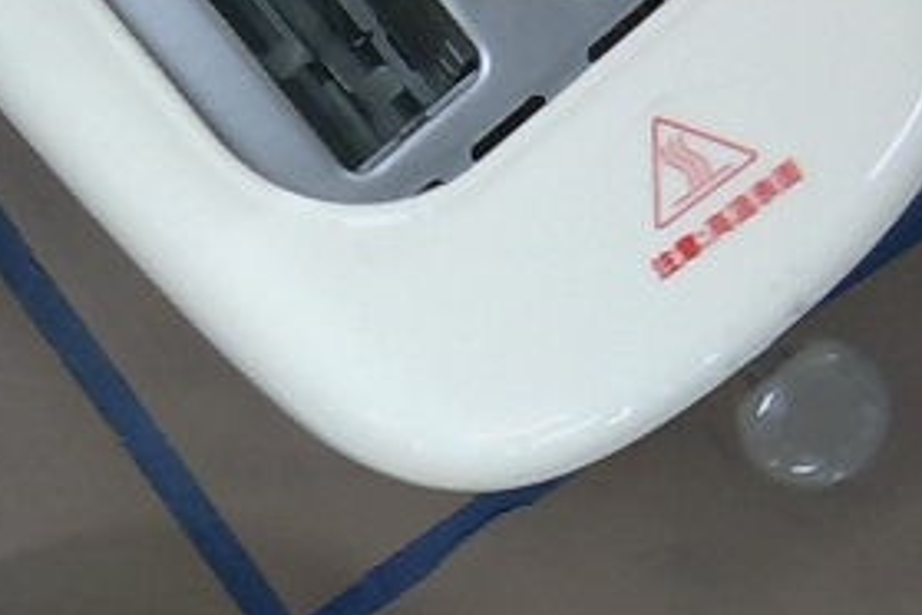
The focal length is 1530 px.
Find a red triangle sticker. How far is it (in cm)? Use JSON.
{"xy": [695, 160], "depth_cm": 22.4}
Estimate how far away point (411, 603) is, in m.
0.392
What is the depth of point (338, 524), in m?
0.389
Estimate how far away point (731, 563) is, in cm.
39.3
